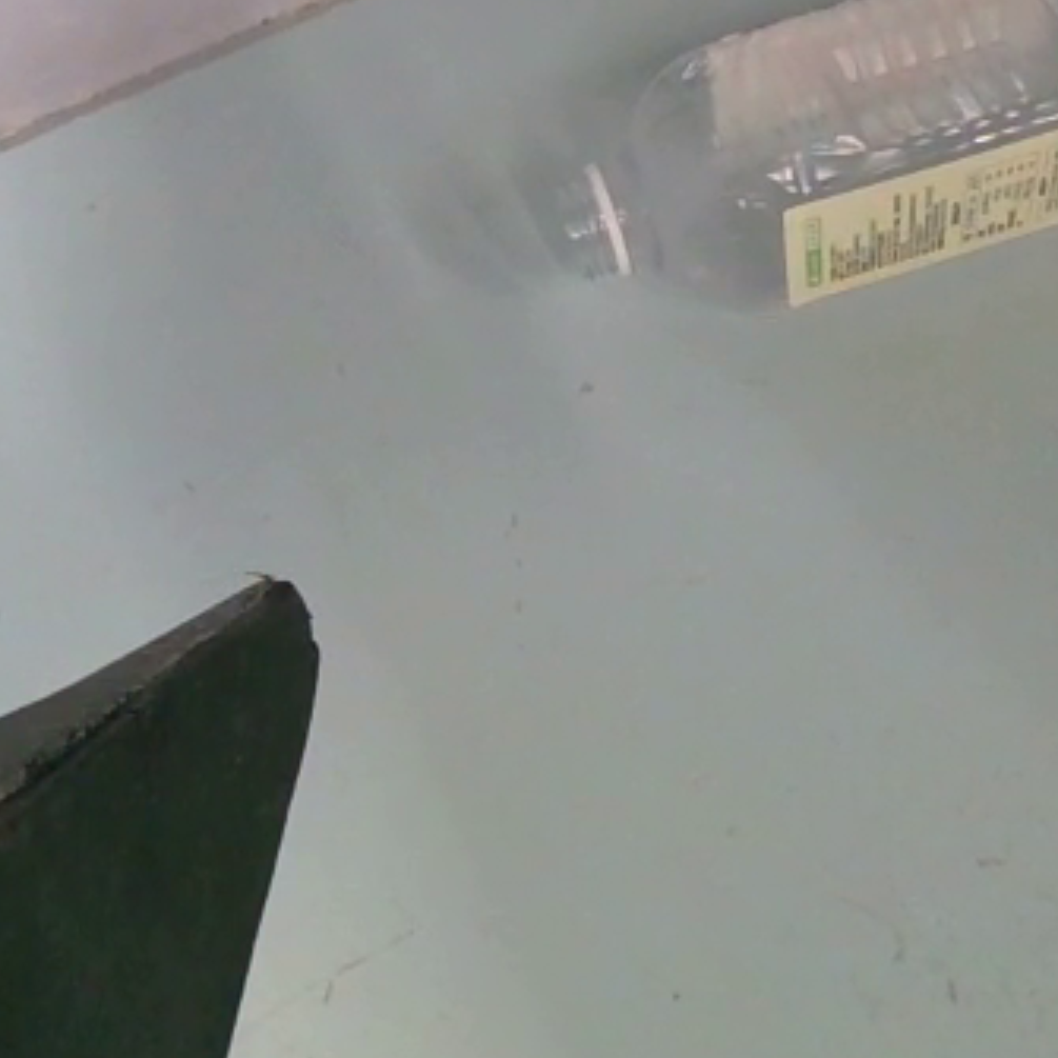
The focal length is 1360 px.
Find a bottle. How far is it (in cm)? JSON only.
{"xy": [882, 134], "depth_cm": 45.0}
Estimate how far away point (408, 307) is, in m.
0.514
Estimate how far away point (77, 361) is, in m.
0.515
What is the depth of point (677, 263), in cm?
51.2
